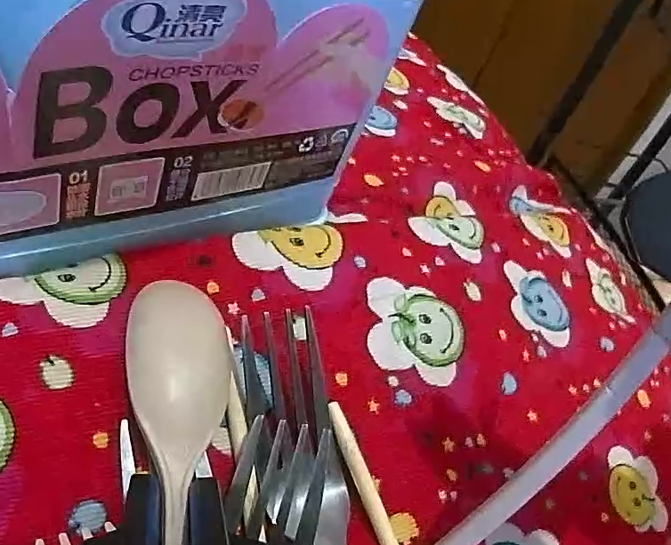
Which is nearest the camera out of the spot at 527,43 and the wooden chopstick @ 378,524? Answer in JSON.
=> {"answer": "wooden chopstick @ 378,524"}
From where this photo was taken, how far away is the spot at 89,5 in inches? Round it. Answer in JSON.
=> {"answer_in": 4}
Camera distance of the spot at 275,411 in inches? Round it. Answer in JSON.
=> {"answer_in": 6}
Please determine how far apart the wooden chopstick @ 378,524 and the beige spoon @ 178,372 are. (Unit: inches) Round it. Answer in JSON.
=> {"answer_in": 3}
